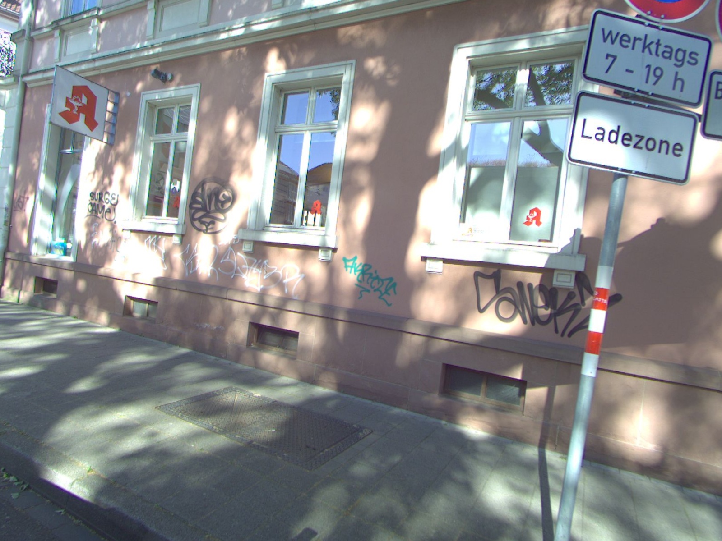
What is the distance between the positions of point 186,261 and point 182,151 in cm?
218

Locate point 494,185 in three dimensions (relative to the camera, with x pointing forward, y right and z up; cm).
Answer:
(501, 146, 90)

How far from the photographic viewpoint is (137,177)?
22.6ft

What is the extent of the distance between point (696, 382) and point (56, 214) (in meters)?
9.96

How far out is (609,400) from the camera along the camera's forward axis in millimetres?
3770

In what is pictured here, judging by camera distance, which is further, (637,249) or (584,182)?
(584,182)

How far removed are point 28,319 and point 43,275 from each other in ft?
4.22

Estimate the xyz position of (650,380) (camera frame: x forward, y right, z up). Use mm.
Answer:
(3639, 2282, -838)

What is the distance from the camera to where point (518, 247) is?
14.5 ft

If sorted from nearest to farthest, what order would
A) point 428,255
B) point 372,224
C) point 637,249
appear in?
point 637,249, point 428,255, point 372,224

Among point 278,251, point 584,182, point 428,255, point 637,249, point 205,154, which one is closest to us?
point 637,249

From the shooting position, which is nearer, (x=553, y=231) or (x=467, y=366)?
(x=467, y=366)

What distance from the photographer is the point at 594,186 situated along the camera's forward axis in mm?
4009

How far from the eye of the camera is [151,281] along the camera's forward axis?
6386 mm

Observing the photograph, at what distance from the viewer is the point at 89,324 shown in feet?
22.6

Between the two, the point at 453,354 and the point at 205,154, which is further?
the point at 205,154

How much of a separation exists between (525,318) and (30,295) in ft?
27.9

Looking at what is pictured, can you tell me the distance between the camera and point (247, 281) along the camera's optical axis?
5681mm

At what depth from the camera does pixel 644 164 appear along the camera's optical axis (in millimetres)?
2090

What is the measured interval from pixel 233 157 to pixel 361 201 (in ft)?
6.81

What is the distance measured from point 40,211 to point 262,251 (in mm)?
5510

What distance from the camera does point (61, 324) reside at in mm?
6688

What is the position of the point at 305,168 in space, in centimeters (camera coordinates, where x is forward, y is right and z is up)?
(563, -70, 124)
